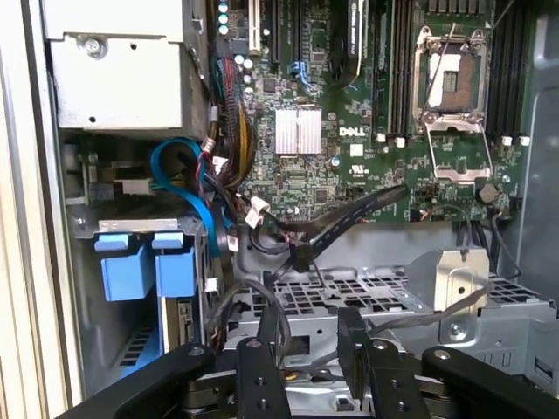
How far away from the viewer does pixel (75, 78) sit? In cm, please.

17.2

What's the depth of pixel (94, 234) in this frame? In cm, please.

19.5

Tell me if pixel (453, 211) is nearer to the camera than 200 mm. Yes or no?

no

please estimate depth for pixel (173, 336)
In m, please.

0.214

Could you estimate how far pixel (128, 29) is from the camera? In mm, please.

170

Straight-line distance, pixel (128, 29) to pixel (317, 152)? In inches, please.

7.7

